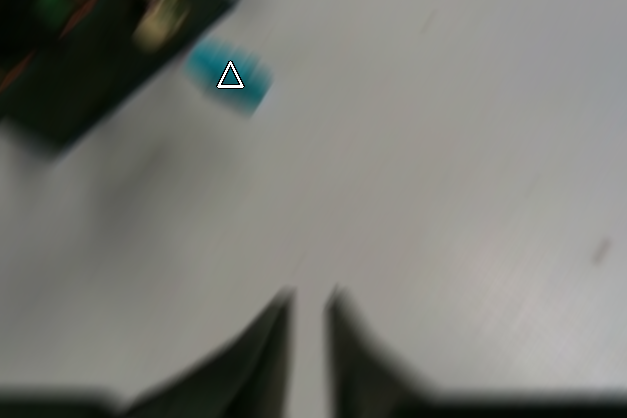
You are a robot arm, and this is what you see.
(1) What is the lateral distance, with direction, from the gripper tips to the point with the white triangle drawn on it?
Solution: Left by 7.3 cm.
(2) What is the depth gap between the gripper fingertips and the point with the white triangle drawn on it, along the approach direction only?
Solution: Around 27.2 cm.
